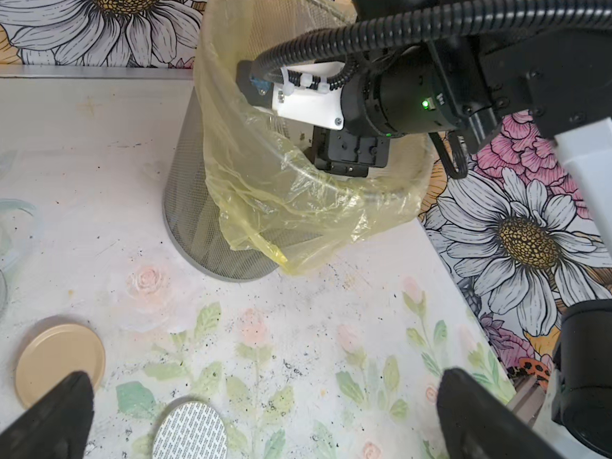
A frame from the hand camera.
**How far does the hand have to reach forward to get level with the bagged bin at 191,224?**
312 millimetres.

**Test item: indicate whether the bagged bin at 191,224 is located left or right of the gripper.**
Left.

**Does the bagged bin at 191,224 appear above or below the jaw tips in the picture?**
Above.

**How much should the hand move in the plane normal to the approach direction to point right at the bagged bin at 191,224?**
Left 98 millimetres; down 145 millimetres.

